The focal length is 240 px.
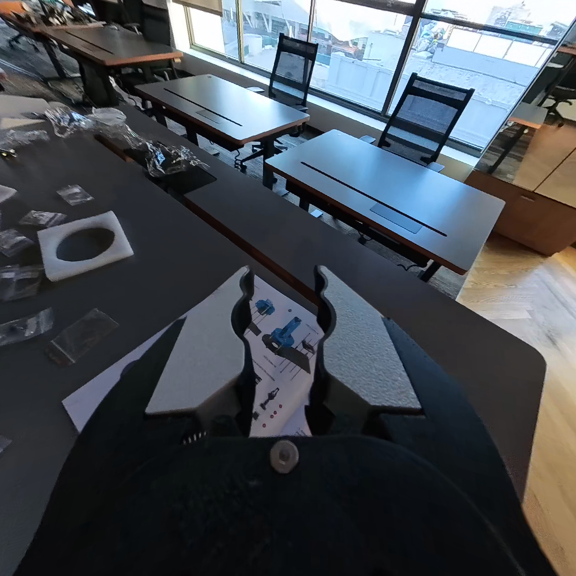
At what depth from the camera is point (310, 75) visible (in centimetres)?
211.4

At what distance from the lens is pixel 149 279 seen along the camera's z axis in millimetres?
385

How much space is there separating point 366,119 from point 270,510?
12.051 feet

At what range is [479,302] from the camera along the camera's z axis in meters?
1.774

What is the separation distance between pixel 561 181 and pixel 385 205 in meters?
1.687

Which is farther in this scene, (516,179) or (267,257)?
(516,179)

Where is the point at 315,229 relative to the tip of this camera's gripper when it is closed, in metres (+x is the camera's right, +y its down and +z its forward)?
(0.058, -0.106, 0.341)

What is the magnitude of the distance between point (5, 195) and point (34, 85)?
4.948 m

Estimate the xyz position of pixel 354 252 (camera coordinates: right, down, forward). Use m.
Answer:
(0.128, -0.068, 0.465)

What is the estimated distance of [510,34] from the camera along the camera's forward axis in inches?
78.77

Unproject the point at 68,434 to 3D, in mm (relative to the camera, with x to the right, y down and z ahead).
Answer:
(-233, 156, 257)

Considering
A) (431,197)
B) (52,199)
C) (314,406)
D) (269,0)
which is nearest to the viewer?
(314,406)

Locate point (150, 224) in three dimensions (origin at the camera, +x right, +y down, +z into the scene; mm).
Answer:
(-261, -120, 459)

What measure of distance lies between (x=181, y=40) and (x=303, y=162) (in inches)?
179.91

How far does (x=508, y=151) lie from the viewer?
192.6cm

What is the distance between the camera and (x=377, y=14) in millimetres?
2446

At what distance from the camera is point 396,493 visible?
0.045m

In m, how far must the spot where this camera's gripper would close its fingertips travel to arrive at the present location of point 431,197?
1.541

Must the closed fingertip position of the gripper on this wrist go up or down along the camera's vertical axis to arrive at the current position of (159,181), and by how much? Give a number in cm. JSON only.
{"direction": "up", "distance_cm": 23.2}

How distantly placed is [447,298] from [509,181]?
2.429 metres

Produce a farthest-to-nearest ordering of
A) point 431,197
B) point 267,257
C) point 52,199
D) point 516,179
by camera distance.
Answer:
point 516,179, point 431,197, point 52,199, point 267,257

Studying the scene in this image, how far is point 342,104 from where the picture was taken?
3085 millimetres

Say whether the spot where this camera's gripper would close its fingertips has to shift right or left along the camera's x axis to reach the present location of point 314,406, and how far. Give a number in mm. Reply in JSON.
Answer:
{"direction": "right", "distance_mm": 33}

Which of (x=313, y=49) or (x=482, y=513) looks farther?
(x=313, y=49)

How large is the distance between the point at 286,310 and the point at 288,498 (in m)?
0.323

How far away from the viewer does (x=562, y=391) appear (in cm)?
143.0

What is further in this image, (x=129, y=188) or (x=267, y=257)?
(x=129, y=188)
